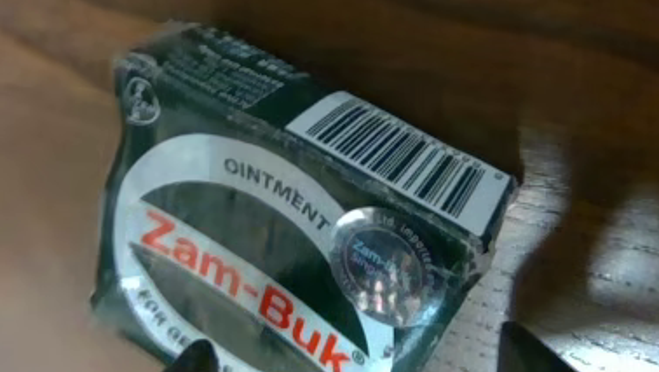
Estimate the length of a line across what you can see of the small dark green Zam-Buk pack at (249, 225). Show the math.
Physical size ≈ 6.0 cm
Opposite edges: (120, 146), (437, 341)
Apparent size = √((437 - 120)² + (341 - 146)²) = 372 px
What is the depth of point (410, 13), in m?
0.089
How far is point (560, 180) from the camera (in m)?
0.088
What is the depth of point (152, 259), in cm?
10.2
